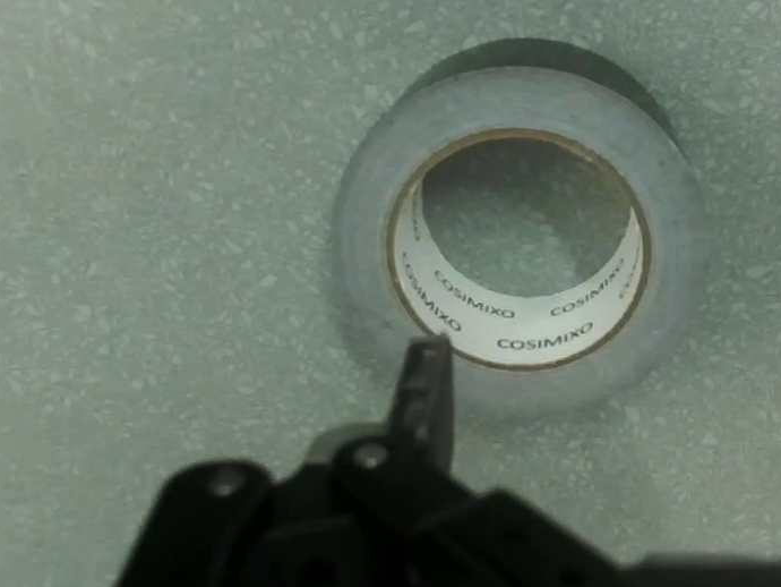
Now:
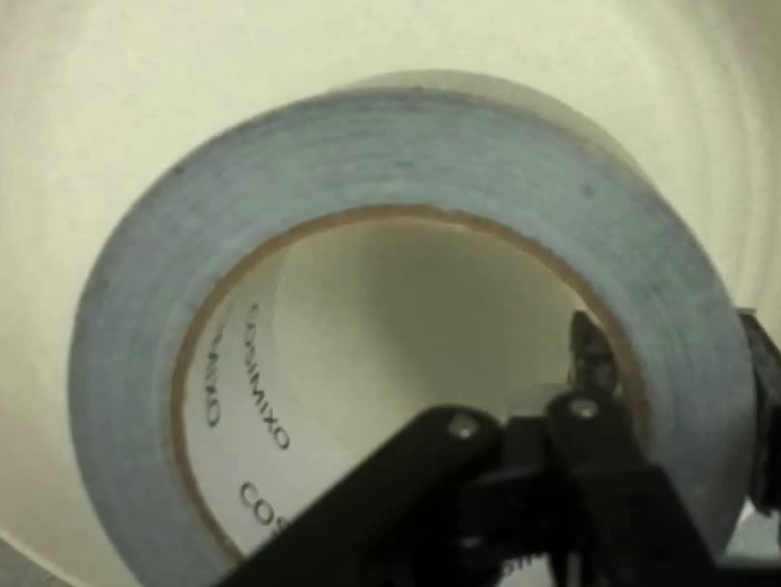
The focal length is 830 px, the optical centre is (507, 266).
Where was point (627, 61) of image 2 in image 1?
out of view
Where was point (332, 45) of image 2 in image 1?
out of view
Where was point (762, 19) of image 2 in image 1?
out of view
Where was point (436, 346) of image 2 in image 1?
out of view
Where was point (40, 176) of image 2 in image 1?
out of view
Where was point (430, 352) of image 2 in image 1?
out of view
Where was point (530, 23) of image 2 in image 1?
out of view
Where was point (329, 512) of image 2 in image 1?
on the gripper
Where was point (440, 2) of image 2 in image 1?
out of view
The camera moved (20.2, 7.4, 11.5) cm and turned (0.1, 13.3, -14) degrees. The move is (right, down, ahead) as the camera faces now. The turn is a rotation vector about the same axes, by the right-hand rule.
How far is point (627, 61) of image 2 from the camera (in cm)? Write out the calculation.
In image 1: out of view, so can't triangulate
Estimated depth ~ 20.8 cm
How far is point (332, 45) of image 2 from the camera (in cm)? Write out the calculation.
In image 1: out of view, so can't triangulate
Estimated depth ~ 20.5 cm
